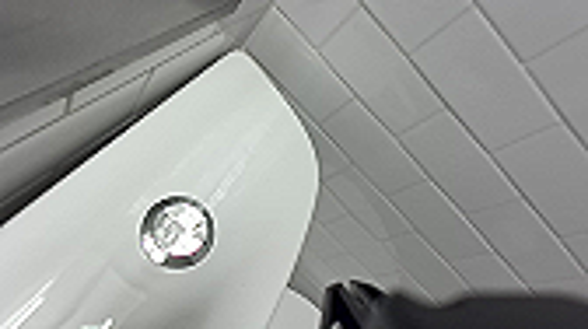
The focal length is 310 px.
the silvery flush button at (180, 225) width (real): 2.1 inches
